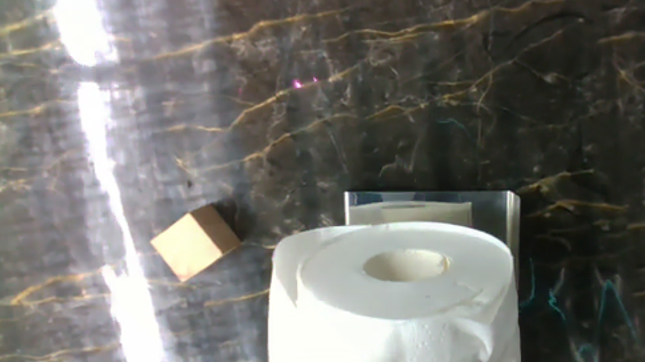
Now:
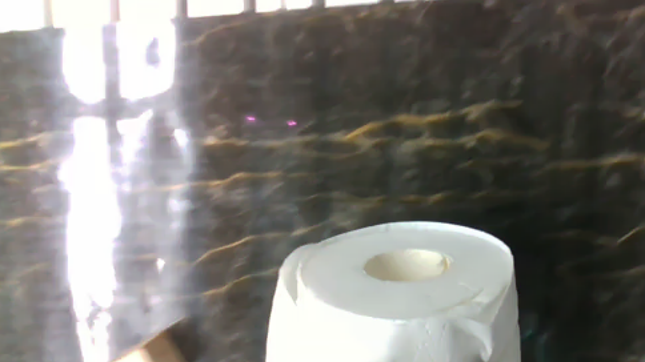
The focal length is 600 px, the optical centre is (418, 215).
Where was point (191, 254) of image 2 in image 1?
[226, 117]
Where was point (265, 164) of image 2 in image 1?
[290, 4]
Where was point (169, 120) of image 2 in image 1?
out of view
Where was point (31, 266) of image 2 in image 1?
[63, 154]
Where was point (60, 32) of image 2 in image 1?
out of view
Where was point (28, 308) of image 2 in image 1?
[67, 199]
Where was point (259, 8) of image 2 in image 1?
out of view
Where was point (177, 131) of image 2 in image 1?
out of view
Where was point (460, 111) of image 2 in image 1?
out of view
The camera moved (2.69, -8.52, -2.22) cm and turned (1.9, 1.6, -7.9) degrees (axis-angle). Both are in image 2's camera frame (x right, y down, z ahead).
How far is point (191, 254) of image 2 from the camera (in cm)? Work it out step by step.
Same point in image 1: (226, 117)
Lens distortion: small
Without the rotation = (226, 117) rotated by (-1.9, -1.6, 7.9) degrees = (223, 110)
Shift in y = 110 - 254 = -144 px
Pixels from centre = 110 - 215 = -105 px
Depth = (focal length × move down - pixels from centre × move ahead) / shift = (600 × (-8.52) - (-105) × (-2.22)) / (-144) = (-5112 - 233.1) / (-144) = -5345.1 / (-144) = 37.1 cm
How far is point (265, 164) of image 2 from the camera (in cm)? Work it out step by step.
Same point in image 1: (290, 4)
Lens distortion: small
Without the rotation = (290, 4) rotated by (-1.9, -1.6, 7.9) degrees = (303, 8)
Shift in y = 8 - 164 = -156 px
Pixels from centre = 8 - 215 = -207 px
Depth = (focal length × move down - pixels from centre × move ahead) / shift = (600 × (-8.52) - (-207) × (-2.22)) / (-156) = (-5112 - 459.54) / (-156) = -5571.54 / (-156) = 35.7 cm
